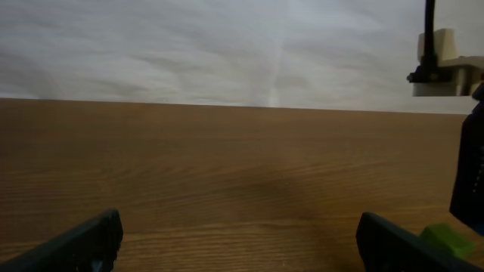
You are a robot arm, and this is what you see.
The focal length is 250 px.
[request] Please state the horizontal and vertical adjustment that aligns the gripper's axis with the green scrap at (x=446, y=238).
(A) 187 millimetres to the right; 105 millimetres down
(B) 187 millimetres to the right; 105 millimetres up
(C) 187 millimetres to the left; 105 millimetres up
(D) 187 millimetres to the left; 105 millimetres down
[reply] (A)
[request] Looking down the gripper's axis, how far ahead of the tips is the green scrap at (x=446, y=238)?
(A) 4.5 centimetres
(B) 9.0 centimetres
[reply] (B)
